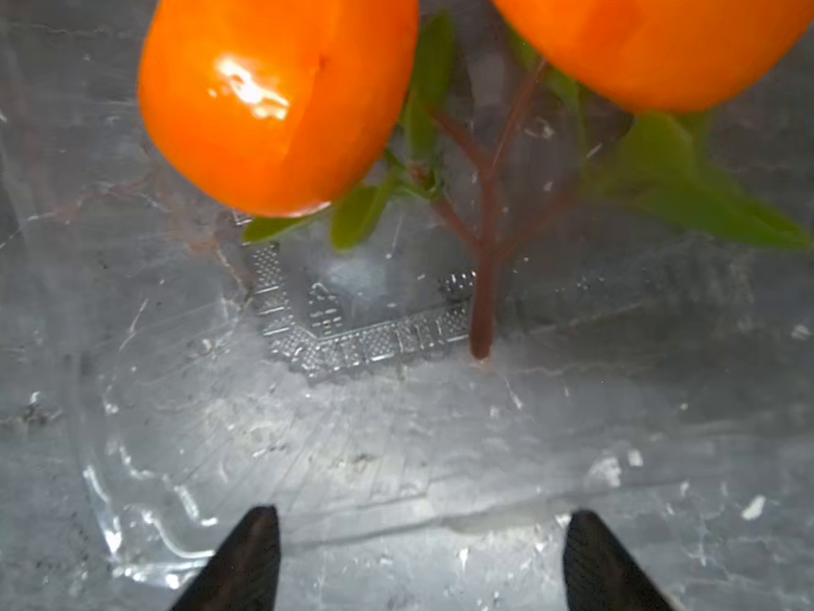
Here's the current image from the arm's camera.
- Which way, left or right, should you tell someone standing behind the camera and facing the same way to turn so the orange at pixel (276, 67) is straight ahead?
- left
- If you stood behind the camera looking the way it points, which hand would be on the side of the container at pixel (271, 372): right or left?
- left
